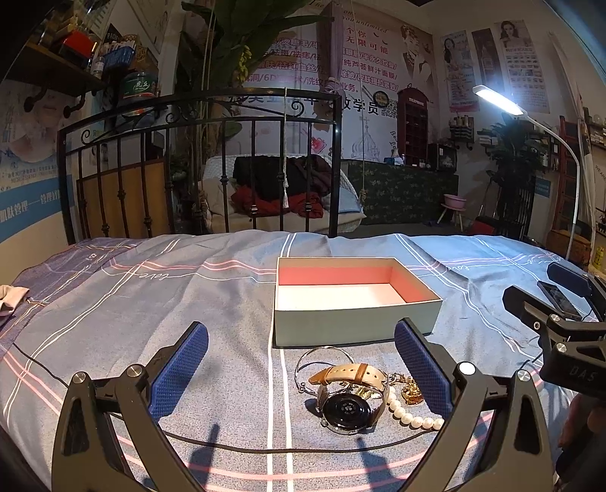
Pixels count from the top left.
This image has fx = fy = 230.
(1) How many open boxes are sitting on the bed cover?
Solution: There is one open box on the bed cover.
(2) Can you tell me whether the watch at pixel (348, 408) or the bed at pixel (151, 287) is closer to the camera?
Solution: The nearer one is the watch.
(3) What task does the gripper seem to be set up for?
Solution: Probably putting the accessories in the box.
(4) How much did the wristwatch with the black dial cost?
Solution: Can't tell from the photo.
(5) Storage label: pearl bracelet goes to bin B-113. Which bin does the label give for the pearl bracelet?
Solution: Bin B-113.
